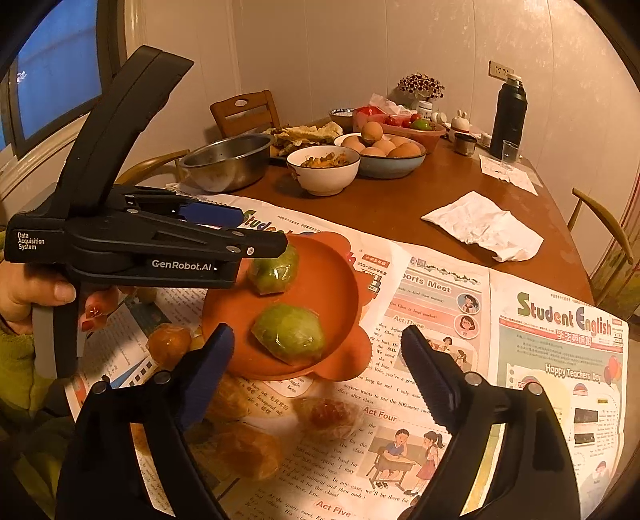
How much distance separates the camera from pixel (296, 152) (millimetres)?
About 378 millimetres.
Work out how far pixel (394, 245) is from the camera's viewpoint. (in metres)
About 0.260 metres.
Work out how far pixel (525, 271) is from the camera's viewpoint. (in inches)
About 9.1 inches.
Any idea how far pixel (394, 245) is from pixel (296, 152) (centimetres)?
About 23.5 centimetres.
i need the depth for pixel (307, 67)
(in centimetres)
About 93.3 centimetres.
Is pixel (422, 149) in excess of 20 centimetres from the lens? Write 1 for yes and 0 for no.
1
